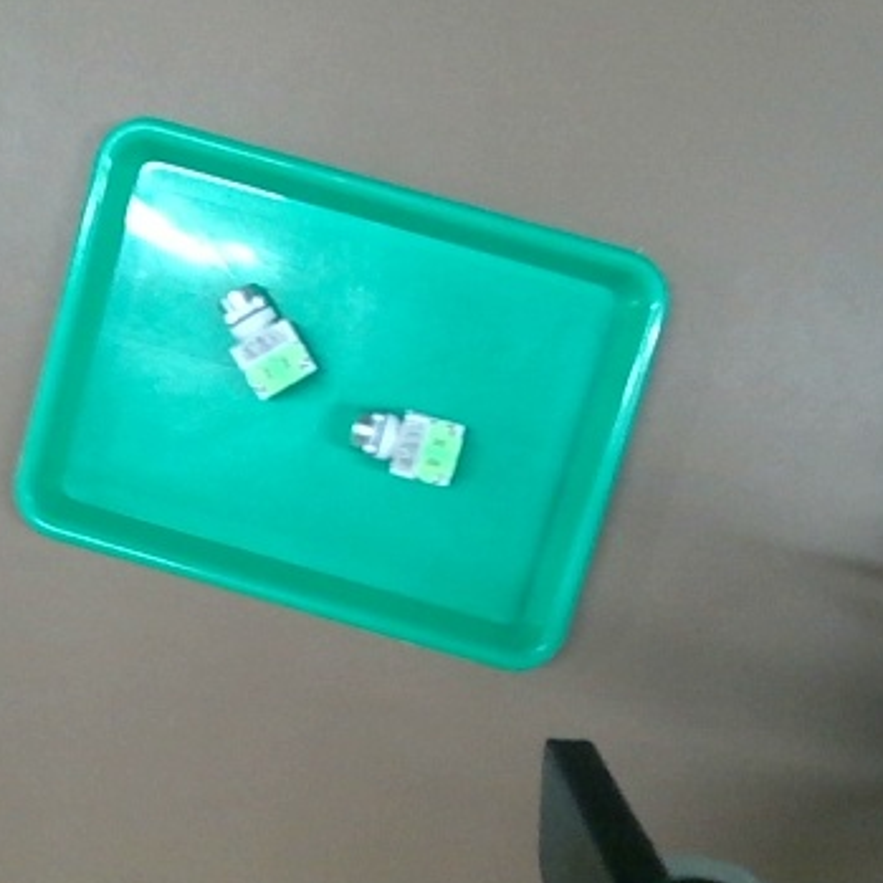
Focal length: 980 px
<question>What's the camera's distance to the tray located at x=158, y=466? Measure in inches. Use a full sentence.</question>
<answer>In camera coordinates, the tray located at x=158, y=466 has a depth of 23.7 in.</answer>
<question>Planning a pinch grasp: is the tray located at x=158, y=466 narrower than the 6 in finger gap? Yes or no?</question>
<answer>No.</answer>
